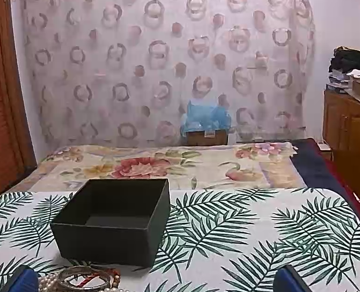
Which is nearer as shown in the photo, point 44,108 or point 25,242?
point 25,242

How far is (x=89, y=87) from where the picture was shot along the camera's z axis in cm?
220.7

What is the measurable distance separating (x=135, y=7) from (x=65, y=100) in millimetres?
950

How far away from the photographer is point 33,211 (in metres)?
0.459

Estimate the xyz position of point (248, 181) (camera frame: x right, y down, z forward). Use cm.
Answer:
(28.4, 14.3, 115.5)

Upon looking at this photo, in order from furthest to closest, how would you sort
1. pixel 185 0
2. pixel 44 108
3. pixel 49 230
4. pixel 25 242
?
pixel 44 108 > pixel 185 0 > pixel 49 230 > pixel 25 242

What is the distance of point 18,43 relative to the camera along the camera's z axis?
207.0cm

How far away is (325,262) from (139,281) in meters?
0.225

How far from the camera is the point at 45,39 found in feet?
6.827

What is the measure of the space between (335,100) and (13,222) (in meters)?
2.189

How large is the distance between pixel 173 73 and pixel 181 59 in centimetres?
12.8

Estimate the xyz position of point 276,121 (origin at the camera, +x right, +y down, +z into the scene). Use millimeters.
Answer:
(768, -205, 2187)

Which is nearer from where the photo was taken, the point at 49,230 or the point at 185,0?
the point at 49,230

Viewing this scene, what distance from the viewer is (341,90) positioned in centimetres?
190.8

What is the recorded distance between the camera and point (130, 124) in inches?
90.17

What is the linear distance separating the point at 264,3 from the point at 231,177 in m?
1.512

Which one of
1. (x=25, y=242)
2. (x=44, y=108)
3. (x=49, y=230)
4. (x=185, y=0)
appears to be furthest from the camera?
(x=44, y=108)

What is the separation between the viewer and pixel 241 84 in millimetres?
2162

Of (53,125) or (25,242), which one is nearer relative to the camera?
(25,242)

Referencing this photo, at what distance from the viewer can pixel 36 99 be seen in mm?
2242

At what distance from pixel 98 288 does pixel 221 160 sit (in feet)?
3.816

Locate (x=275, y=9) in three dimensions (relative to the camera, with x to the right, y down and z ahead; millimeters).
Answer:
(741, -1073, 1947)

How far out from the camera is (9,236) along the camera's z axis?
1.266 ft
